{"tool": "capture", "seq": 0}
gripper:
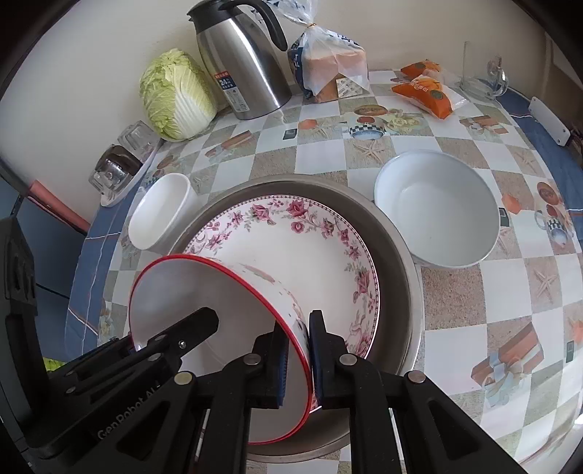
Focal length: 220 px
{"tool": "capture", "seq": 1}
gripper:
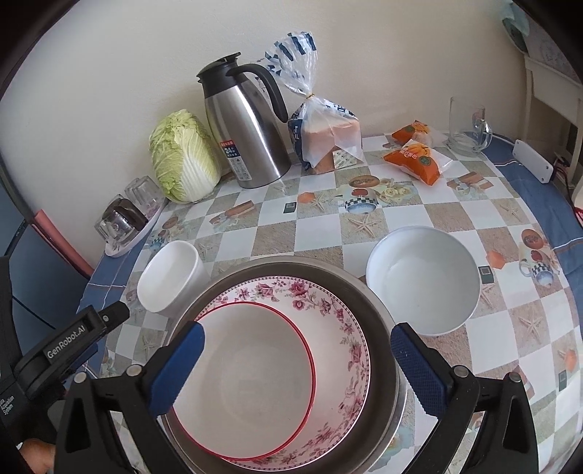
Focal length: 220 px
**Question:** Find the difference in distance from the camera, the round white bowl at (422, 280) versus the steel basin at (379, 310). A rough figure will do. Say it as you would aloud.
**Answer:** Four centimetres

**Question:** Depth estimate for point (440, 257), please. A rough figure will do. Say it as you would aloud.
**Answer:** Twenty centimetres

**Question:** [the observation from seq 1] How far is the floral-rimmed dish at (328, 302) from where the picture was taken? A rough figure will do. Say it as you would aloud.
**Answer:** Nineteen centimetres

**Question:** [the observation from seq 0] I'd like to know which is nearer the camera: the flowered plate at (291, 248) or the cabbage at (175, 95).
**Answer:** The flowered plate

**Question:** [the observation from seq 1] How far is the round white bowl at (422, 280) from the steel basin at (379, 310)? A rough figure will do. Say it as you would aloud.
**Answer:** Eight centimetres

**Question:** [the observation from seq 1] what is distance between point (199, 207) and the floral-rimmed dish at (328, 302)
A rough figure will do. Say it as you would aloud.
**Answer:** Forty centimetres

